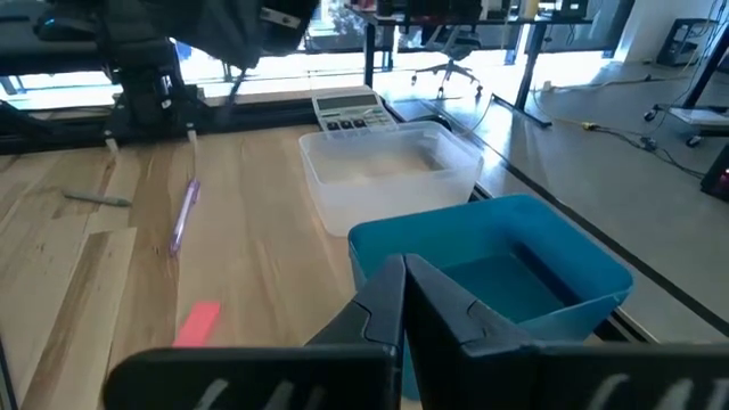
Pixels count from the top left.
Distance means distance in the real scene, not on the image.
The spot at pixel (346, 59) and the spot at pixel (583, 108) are 2.18 meters apart.
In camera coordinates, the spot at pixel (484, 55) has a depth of 3.56 meters.
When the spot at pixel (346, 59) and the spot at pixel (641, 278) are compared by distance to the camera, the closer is the spot at pixel (641, 278).
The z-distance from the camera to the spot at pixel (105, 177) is 0.46 meters.
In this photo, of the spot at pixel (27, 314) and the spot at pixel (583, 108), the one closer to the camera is the spot at pixel (27, 314).
